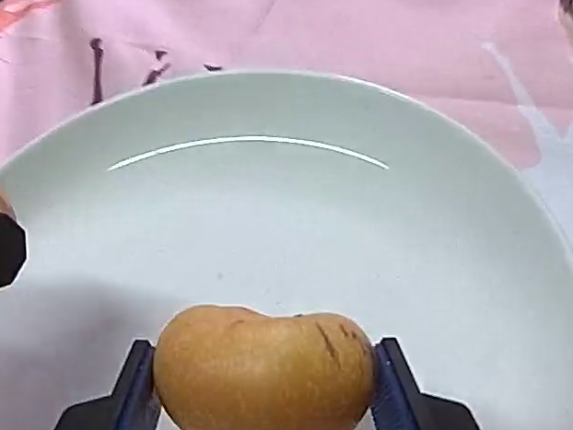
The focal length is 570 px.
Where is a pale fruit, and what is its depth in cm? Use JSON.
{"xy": [268, 389], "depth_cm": 9.8}
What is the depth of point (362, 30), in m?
0.317
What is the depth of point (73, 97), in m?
0.320
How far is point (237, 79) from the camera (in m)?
0.250
